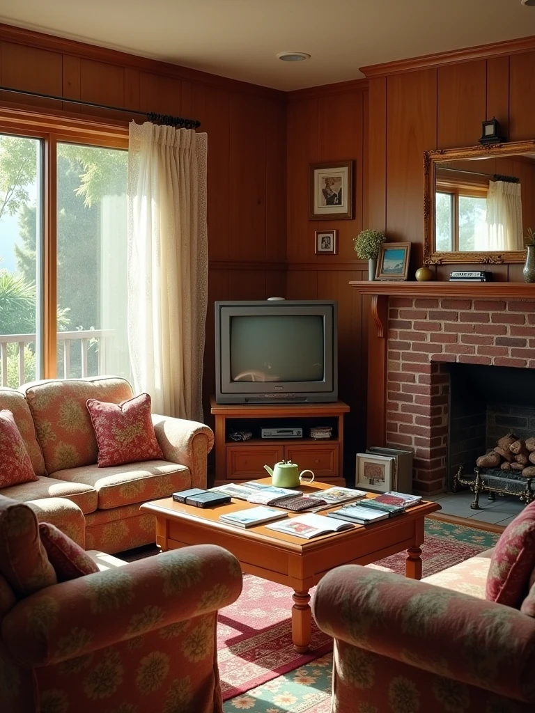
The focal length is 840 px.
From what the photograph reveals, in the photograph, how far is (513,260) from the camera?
482 centimetres

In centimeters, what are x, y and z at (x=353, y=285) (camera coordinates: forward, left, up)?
(545, -56, 46)

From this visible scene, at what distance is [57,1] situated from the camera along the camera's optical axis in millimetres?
4188

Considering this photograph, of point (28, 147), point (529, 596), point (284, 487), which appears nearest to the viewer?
point (529, 596)

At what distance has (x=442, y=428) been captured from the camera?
17.8 ft

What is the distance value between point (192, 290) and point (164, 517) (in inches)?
91.7

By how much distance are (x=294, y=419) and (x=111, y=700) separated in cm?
355

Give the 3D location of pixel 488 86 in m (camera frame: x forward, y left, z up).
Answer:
(4.93, -1.29, 1.58)

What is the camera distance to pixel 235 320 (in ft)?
17.7

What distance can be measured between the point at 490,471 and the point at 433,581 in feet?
8.64

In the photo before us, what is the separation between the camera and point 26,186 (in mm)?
4801

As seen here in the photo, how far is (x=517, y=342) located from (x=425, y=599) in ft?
10.0

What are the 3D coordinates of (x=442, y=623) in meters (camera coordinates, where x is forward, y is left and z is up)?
(2.03, -0.42, -0.64)

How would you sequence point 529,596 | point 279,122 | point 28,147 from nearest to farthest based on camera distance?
point 529,596 → point 28,147 → point 279,122

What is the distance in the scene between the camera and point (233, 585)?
2.43 meters

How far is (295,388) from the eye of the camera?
5410mm

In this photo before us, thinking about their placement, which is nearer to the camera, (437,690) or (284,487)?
(437,690)

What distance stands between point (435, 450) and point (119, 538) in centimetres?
222

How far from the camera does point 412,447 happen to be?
5434 mm

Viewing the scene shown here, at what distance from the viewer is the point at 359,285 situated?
5414mm

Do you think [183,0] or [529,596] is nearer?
[529,596]

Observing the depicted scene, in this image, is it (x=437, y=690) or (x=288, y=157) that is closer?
(x=437, y=690)

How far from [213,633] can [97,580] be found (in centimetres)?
52
